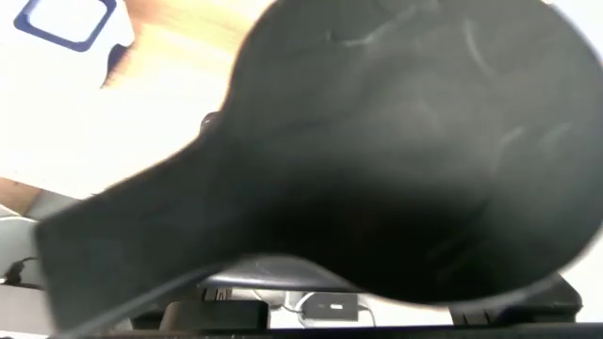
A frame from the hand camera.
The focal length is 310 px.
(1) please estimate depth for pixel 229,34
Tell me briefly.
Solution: Pixel 229,34 sits 0.537 meters from the camera.
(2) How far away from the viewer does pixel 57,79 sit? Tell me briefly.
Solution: The range from the camera to pixel 57,79 is 0.382 meters.
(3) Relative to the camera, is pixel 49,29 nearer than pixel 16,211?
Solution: Yes.
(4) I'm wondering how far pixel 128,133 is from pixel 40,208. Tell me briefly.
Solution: Straight-line distance, pixel 40,208 to pixel 128,133: 0.747 meters.
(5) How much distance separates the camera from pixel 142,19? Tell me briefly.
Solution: The distance from the camera to pixel 142,19 is 0.483 meters.
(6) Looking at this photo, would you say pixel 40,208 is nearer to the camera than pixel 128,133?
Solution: No.
